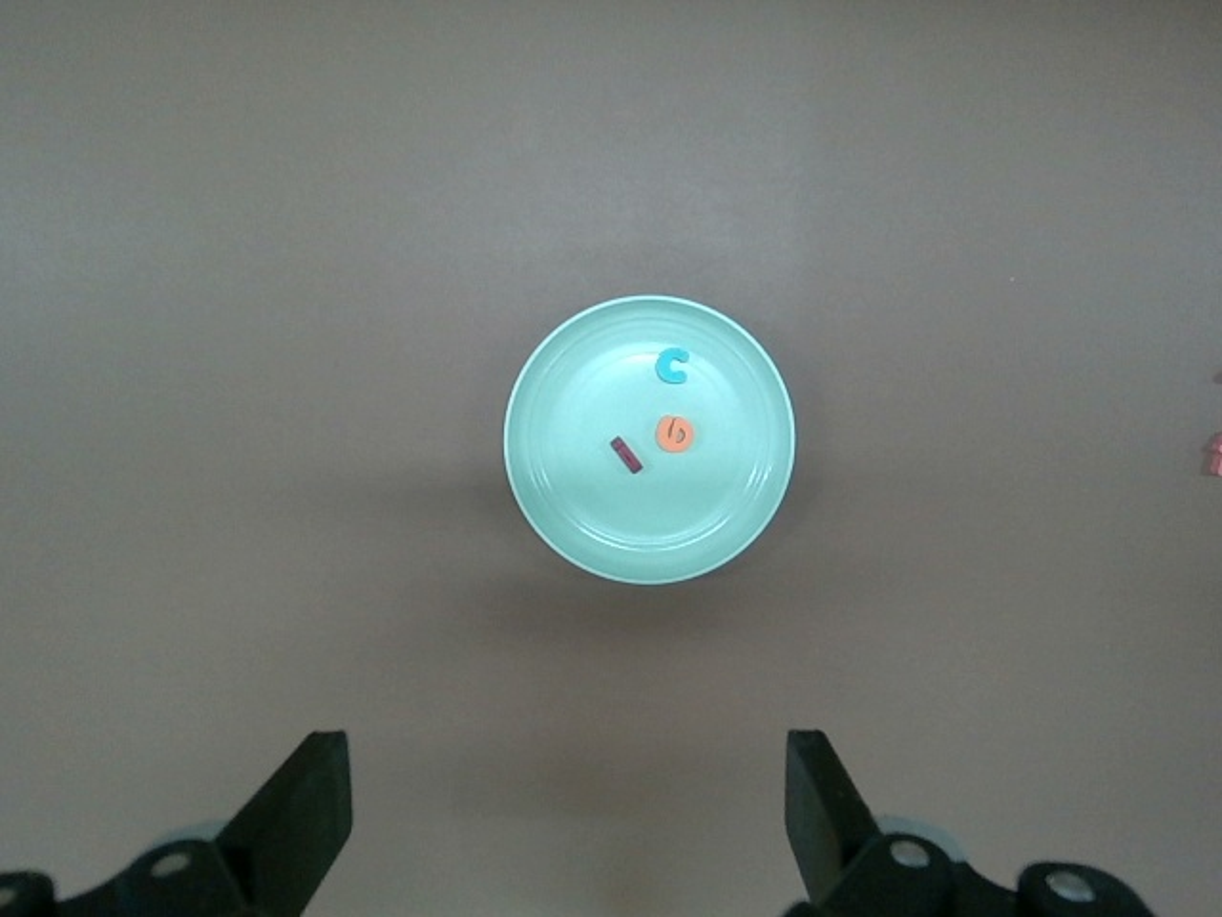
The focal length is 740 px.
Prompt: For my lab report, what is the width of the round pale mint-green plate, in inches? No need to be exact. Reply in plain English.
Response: Best guess: 8 inches.

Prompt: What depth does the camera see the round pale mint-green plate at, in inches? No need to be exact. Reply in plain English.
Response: 21 inches, roughly.

